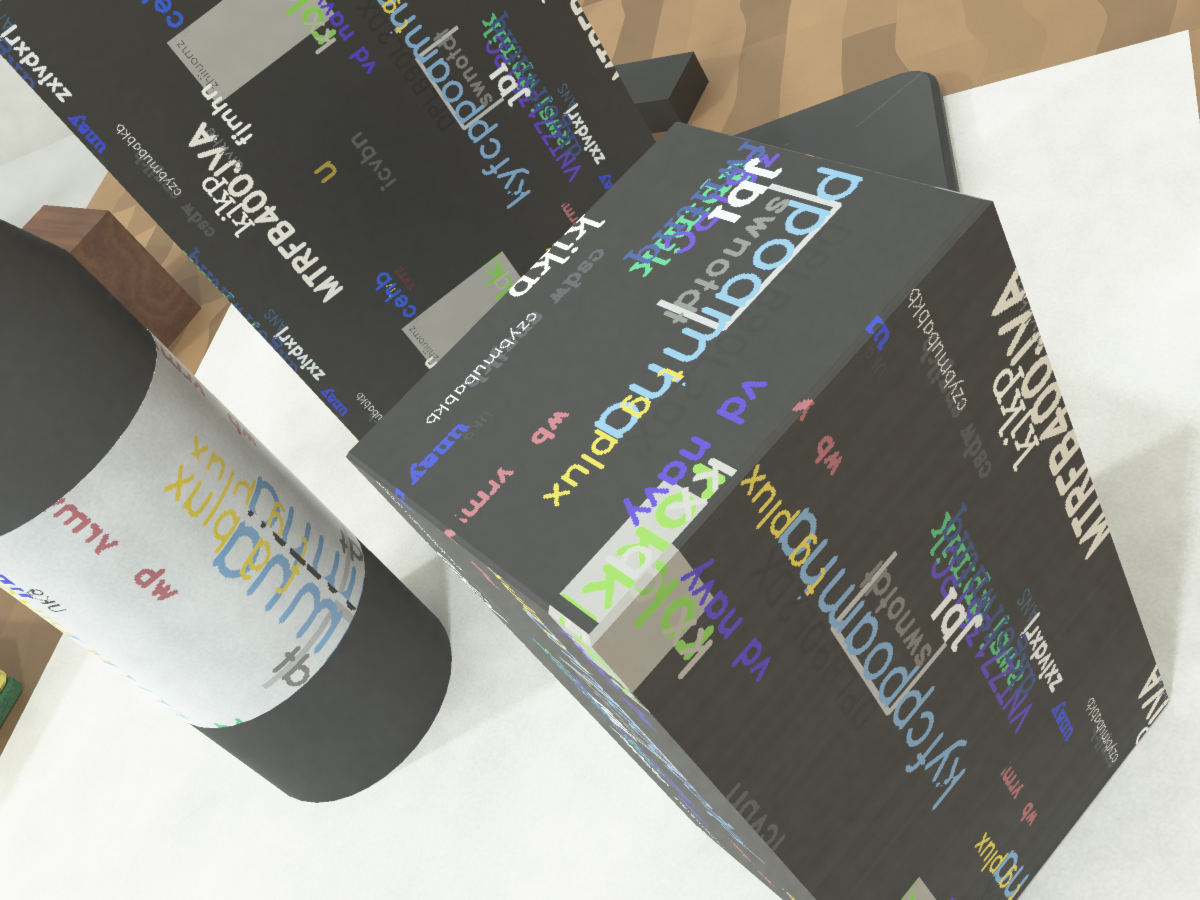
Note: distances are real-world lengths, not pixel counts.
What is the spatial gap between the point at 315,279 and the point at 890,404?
14.9 cm

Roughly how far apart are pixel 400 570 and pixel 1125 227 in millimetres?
213

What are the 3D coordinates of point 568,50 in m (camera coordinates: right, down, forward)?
(-0.007, -0.083, 0.274)

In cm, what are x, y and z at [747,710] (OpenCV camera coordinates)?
(1.9, 3.4, 17.0)

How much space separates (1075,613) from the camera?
0.213 metres

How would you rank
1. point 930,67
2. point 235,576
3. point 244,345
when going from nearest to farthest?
point 235,576 → point 930,67 → point 244,345

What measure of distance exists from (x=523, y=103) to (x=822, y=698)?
0.495 feet

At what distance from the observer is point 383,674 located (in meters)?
0.317

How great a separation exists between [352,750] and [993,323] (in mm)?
204

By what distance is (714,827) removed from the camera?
9.34 inches

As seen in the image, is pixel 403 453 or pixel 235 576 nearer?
pixel 403 453

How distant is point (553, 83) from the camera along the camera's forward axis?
0.276 meters

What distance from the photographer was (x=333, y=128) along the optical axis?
0.261m

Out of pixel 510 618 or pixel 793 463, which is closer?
pixel 793 463

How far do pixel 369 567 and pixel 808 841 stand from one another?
160 mm

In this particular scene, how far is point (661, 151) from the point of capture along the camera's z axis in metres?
0.204

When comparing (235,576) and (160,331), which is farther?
(160,331)

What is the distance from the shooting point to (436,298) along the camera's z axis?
290 millimetres

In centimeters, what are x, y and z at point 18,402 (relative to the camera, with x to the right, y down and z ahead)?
(-10.7, -0.9, 24.1)

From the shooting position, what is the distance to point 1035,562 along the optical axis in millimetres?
200

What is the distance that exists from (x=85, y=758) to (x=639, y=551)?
0.292m

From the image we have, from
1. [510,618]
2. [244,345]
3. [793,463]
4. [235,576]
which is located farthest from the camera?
[244,345]

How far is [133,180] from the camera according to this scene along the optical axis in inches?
9.84
